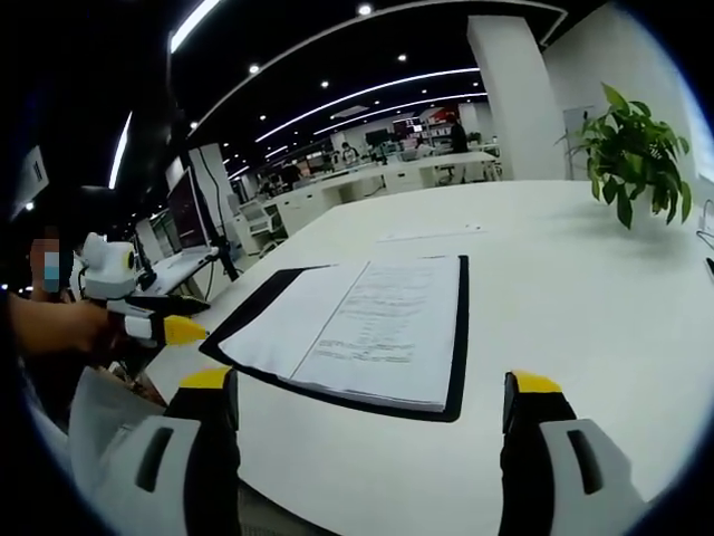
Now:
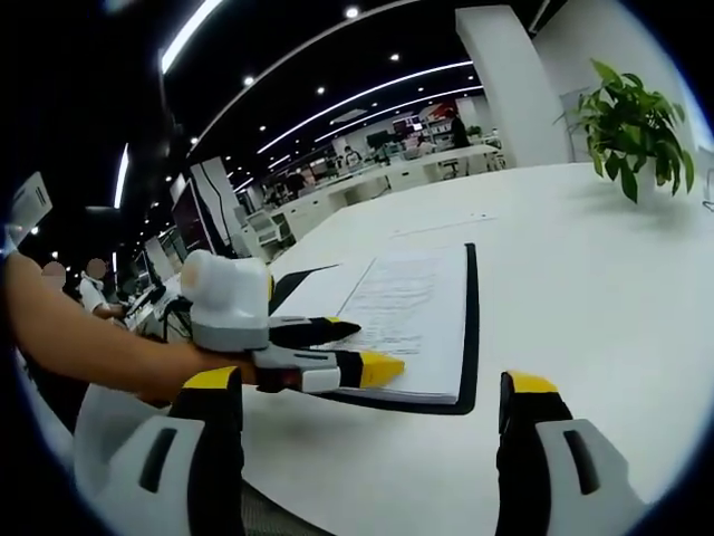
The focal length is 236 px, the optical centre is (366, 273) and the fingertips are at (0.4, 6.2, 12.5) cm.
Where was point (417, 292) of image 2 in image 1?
[410, 300]
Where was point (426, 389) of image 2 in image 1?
[416, 396]
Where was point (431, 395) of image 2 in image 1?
[420, 403]
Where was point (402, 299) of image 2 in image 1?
[395, 307]
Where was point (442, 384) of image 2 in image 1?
[430, 393]
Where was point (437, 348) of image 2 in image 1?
[427, 358]
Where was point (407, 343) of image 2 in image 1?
[399, 351]
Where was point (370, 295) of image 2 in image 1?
[364, 300]
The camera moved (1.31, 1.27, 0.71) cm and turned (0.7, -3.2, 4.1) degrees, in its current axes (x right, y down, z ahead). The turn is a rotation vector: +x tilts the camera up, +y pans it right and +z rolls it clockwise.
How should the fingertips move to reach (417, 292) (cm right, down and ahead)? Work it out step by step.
Match in image 1: (410, 300)
Lens distortion: small
Corrected for the turn = (410, 300) rotated by (-0.7, 3.2, -4.1) degrees = (426, 300)
Parallax in x = 426 - 417 = 9 px, too small to triangulate
Estimated depth ≈ 32.5 cm
Right of the camera ≈ 7.2 cm
Down from the camera ≈ 2.6 cm
Offset = (right, down, depth) - fingertips = (7.2, 2.6, 32.5) - (0.4, 6.2, 12.5) = (6.8, -3.6, 20.0) cm
Between the fingers? no
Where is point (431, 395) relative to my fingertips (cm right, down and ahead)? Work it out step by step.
Match in image 1: (420, 403)
Lens distortion: too large to triangulate
Estimated depth ≈ 18.0 cm
Right of the camera ≈ 5.6 cm
Down from the camera ≈ 10.6 cm
Offset = (right, down, depth) - fingertips = (5.6, 10.6, 18.0) - (0.4, 6.2, 12.5) = (5.2, 4.4, 5.5) cm
Between the fingers? no
